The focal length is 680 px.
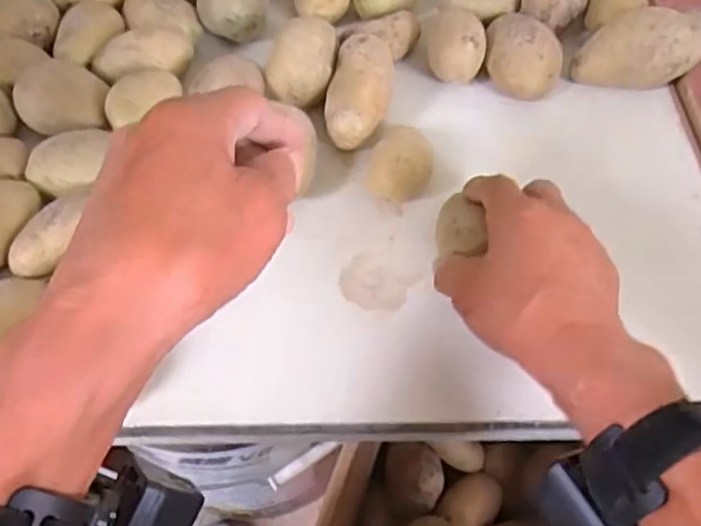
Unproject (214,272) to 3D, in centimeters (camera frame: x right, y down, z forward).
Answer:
(-4.7, 0.3, 23.4)

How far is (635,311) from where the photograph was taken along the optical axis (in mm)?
475

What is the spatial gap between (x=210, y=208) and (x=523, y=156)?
361mm

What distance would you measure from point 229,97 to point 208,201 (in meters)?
0.067

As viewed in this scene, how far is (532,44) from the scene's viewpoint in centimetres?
52.6

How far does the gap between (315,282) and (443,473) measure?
295 millimetres

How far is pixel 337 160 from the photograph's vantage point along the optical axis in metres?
0.517

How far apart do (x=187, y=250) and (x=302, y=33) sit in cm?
33.5

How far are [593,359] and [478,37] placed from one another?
12.73 inches

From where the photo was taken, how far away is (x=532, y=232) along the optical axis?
353mm

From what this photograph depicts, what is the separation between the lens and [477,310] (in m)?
0.355

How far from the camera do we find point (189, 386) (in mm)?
417

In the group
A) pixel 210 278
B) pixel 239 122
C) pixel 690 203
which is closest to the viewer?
pixel 210 278

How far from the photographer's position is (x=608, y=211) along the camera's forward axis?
0.513 m

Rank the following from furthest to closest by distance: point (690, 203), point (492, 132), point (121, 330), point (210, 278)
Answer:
1. point (492, 132)
2. point (690, 203)
3. point (210, 278)
4. point (121, 330)

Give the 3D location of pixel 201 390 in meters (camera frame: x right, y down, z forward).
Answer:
(-0.092, 0.079, 0.417)

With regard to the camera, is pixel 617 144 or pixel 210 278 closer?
pixel 210 278

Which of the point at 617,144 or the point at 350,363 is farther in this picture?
the point at 617,144

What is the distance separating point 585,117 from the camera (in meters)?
0.545

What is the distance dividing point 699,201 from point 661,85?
0.112 meters

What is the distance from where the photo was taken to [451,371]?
42.5 centimetres

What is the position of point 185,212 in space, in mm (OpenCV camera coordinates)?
(-56, -17, 231)
